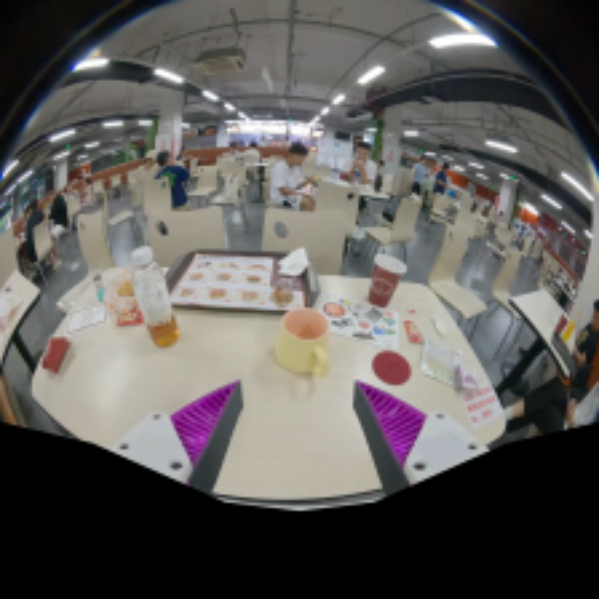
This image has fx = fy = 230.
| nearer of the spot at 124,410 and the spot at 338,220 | spot at 124,410 |
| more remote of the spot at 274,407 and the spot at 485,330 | spot at 485,330 |
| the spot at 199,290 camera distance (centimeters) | 59 |
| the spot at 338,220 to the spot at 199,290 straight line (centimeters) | 63 |
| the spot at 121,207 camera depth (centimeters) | 359 |
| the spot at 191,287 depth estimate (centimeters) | 59 |
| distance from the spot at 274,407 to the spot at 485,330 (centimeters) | 247 |
